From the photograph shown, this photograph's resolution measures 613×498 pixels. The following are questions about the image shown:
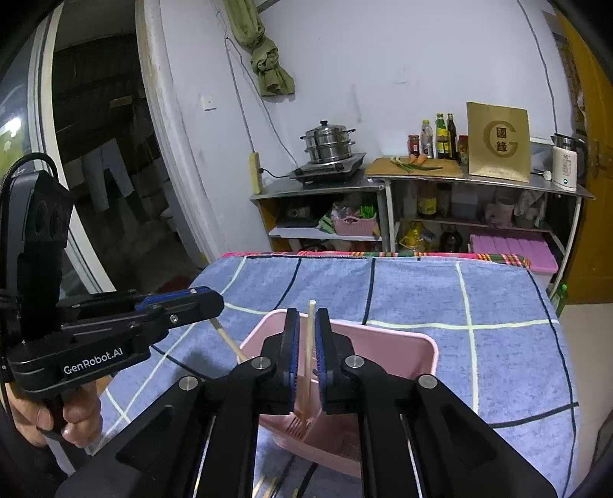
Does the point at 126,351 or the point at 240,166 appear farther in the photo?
the point at 240,166

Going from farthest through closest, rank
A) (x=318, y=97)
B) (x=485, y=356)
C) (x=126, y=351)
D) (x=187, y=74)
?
1. (x=318, y=97)
2. (x=187, y=74)
3. (x=485, y=356)
4. (x=126, y=351)

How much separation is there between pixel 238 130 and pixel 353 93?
2.360 feet

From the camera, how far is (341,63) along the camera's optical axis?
1.055 metres

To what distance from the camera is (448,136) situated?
98.3 cm

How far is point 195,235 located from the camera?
4.080 ft

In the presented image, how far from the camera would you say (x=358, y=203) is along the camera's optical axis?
43.87 inches

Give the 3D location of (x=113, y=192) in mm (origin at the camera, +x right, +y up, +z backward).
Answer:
(-2414, 813, -2170)

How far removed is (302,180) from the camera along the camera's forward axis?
3.829 ft

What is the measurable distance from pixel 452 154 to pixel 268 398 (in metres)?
1.401

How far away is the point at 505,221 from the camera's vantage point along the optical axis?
0.937 meters

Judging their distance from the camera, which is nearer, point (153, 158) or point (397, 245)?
point (397, 245)

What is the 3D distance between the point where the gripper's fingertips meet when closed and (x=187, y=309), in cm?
7.3

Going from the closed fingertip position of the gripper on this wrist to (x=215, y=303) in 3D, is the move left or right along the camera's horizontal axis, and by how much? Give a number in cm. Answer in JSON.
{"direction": "left", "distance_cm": 6.1}

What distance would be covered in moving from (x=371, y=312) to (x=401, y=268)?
0.109 meters

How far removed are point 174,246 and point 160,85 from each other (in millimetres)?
2498

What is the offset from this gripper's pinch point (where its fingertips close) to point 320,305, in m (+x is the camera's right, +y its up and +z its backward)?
(0.025, -0.047, -0.269)

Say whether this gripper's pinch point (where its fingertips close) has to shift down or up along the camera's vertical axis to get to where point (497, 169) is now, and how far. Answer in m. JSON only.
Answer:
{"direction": "up", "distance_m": 0.395}

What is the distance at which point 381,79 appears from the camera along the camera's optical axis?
1.020 metres

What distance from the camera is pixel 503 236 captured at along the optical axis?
968 millimetres

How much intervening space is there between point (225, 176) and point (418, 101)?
1.152m

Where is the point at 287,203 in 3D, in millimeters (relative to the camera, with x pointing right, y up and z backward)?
(-108, 325, -1408)

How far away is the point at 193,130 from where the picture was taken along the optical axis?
3.015 feet

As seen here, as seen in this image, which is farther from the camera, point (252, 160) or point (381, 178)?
point (252, 160)

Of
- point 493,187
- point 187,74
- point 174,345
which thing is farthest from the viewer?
point 493,187

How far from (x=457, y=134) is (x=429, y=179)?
0.527 metres

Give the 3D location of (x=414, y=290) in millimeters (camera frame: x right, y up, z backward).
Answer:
(186, -56, -368)
